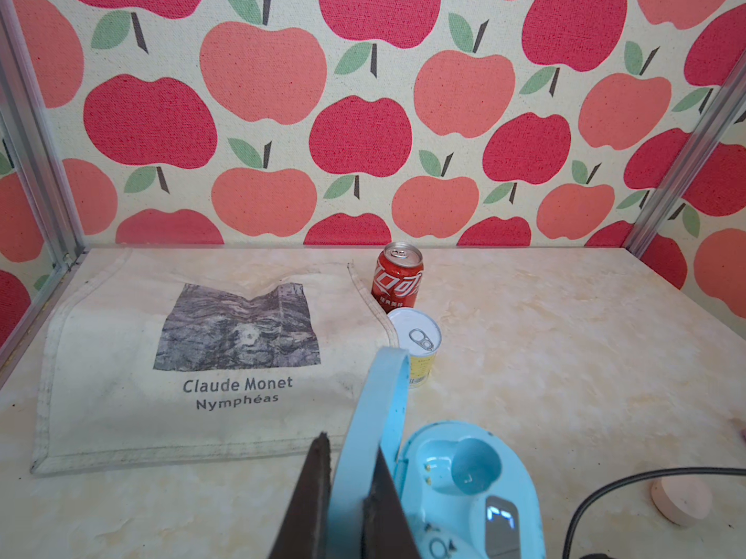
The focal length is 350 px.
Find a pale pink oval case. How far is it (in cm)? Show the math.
Position in the image: (681, 499)
Edge pixels: (657, 508), (710, 490)
Span in pixels = √((710 − 657)² + (508 − 490)²) = 56 px
True span ≈ 5.9 cm
Depth = focal length × true span / span in pixels = 350 × 5.9 / 56 = 36.9 cm
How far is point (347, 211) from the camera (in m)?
0.688
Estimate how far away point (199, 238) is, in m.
0.656
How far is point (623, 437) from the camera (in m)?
0.434
